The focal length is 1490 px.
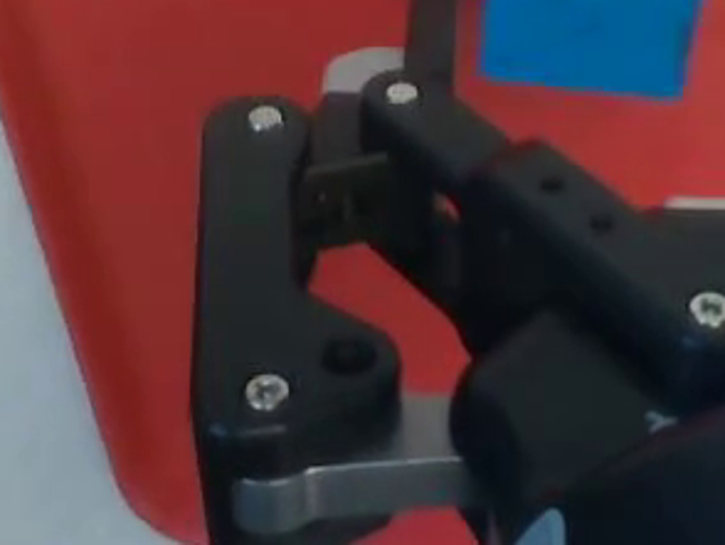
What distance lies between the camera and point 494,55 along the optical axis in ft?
1.058

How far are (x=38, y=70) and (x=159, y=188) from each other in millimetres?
48

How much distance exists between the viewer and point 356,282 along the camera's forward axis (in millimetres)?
452

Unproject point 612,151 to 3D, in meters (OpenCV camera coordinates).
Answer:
(0.070, -0.034, 0.413)

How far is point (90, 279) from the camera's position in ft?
1.498

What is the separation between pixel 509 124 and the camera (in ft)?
1.346

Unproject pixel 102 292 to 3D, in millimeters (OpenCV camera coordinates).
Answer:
(-77, 6, 461)

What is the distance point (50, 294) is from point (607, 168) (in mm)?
176

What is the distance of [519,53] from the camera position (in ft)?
1.054

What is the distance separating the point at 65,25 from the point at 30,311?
0.106m

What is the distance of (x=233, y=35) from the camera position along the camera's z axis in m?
0.406

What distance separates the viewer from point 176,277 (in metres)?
0.459

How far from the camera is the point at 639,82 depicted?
322 mm

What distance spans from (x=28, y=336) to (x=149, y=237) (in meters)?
0.061

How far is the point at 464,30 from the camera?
39.5 cm

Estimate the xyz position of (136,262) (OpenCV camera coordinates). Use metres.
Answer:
(-0.067, -0.003, 0.457)
